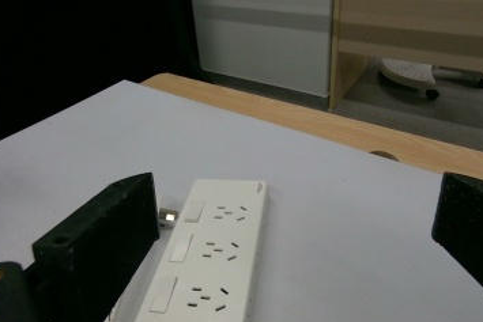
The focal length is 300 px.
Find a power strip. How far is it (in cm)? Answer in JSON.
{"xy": [203, 287], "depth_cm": 24.3}
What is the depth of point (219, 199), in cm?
31.7
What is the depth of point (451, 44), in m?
1.185
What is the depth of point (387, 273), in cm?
26.4
